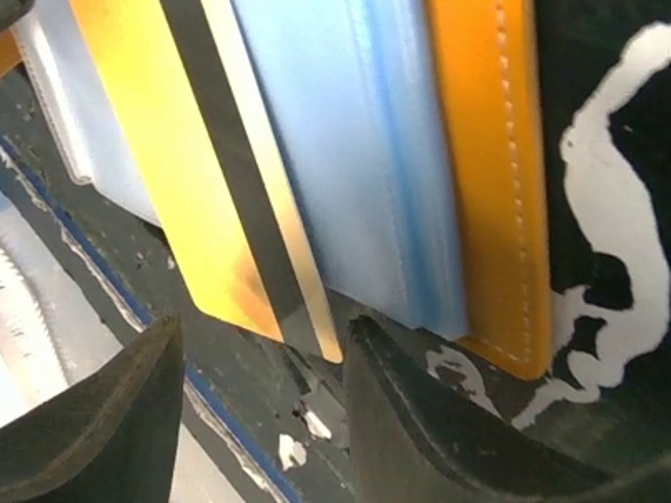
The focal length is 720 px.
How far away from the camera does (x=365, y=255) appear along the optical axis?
0.125m

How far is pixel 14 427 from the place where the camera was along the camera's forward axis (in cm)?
8.4

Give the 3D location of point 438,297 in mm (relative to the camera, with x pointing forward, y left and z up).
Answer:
(118, -16, -7)

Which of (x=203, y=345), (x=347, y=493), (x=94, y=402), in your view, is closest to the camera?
(x=94, y=402)

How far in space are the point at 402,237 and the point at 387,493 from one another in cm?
4.0

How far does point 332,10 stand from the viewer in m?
0.100

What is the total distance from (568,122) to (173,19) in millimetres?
70

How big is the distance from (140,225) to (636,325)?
0.619ft

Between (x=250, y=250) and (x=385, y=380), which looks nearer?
(x=385, y=380)

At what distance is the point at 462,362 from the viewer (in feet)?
0.458

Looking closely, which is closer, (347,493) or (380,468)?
(380,468)

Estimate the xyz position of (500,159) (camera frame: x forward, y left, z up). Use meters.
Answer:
(0.099, -0.022, 0.012)

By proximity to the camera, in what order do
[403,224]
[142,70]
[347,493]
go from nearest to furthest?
1. [403,224]
2. [142,70]
3. [347,493]

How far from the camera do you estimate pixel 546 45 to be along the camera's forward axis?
90 millimetres

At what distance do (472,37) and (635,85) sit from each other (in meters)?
0.020

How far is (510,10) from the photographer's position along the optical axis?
0.087 meters

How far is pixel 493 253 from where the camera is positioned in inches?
4.31

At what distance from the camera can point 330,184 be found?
4.80 inches

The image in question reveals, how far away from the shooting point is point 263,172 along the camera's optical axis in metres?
0.132

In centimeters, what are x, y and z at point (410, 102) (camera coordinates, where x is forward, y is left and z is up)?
(10.0, -1.0, 2.1)

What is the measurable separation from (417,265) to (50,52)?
114 millimetres

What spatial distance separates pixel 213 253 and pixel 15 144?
21.8 cm

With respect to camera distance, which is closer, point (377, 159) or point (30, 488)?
point (30, 488)
